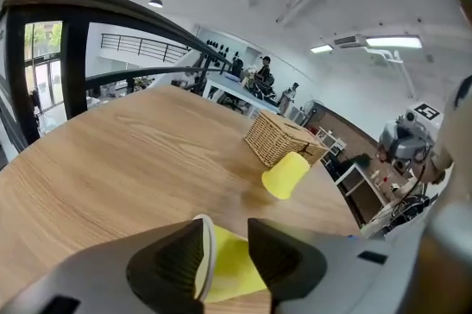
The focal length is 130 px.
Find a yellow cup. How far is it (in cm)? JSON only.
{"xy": [280, 180], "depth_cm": 23.3}
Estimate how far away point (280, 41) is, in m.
3.870
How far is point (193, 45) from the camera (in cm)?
72.3
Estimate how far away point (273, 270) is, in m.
0.062
